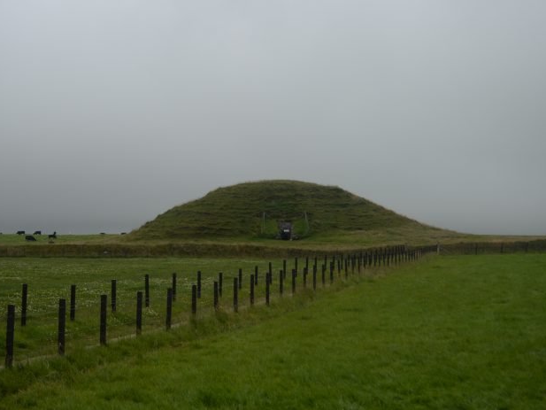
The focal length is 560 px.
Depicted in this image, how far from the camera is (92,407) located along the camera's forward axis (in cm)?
913

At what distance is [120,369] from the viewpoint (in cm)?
1158

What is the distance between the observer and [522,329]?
15672 millimetres

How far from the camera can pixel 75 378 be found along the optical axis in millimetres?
11032

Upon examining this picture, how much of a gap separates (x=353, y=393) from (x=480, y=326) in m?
7.98

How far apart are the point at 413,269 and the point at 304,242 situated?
37285mm

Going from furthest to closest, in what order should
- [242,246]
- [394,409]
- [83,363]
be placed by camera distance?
[242,246] → [83,363] → [394,409]

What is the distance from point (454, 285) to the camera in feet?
89.7

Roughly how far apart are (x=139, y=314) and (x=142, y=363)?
2.82 meters

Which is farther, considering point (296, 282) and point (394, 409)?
point (296, 282)

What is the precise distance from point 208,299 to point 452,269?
20775 mm

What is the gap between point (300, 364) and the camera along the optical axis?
12.1 metres

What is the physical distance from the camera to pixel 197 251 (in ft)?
212

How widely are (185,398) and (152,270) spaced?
1214 inches

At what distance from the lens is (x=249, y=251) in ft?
208

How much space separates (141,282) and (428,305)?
643 inches

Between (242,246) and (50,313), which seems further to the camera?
(242,246)

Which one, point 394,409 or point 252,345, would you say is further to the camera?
point 252,345

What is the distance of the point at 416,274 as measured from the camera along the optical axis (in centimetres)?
3467

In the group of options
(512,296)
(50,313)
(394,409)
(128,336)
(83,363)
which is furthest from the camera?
(512,296)

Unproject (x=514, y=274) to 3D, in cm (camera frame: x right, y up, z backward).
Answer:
(1431, -410, -3302)

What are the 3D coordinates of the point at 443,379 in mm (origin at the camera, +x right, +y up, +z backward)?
(3288, -3358, -10721)

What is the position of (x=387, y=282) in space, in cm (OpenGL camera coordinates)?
(609, -416, -2971)
